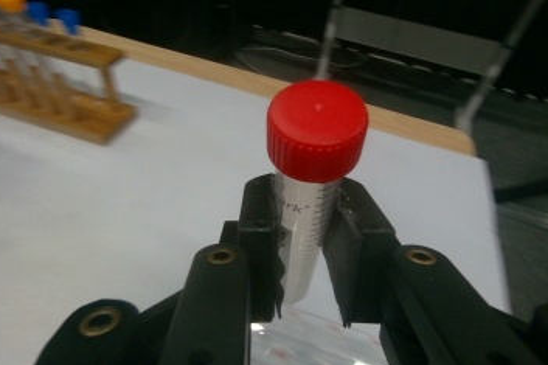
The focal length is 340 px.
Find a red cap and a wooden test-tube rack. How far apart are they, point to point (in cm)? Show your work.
Red cap: at (317, 120), depth ≈ 5.8 cm
Wooden test-tube rack: at (22, 95), depth ≈ 37.7 cm
Gap in the image plane ≈ 29.9 cm
Depth gap = 37.7 - 5.8 = 31.9 cm
Straight-line distance = √(gap in the image plane² + depth gap²) = √(29.9² + 31.9²) = 43.7 cm
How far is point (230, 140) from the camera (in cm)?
40.9
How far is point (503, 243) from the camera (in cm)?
113.6
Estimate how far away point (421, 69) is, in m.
2.010
